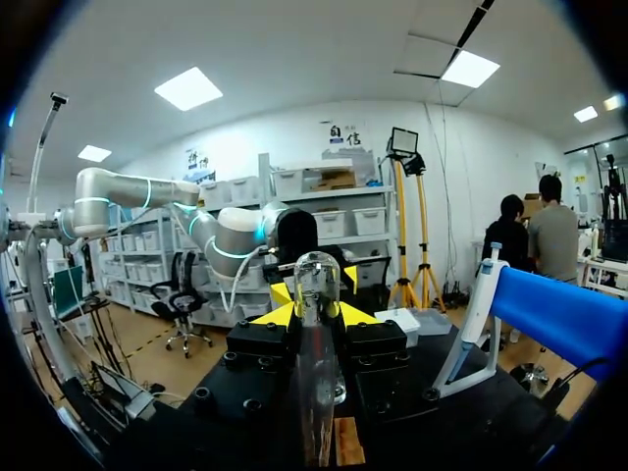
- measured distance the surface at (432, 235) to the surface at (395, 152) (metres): 1.19
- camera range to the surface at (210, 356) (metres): 1.42
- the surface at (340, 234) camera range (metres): 1.80
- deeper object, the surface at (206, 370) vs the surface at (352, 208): surface at (352, 208)
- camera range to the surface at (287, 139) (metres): 2.31
